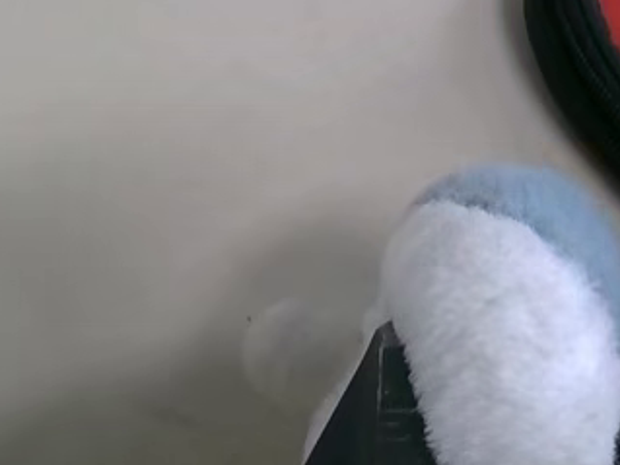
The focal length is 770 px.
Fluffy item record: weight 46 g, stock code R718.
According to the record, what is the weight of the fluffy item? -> 46 g
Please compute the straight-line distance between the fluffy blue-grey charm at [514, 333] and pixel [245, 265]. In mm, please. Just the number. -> 90
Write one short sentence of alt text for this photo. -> A close-up of a fluffy white and blue-grey object over a pale surface, with a black and red item in the corner.
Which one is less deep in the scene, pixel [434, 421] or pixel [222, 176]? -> pixel [434, 421]
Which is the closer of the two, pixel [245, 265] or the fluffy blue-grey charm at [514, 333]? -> fluffy blue-grey charm at [514, 333]
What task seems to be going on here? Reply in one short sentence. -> A gripper seems to be picking up or handling a soft, fluffy item.
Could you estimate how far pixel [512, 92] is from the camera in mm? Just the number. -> 188
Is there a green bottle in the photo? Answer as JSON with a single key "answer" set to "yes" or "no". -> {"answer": "no"}
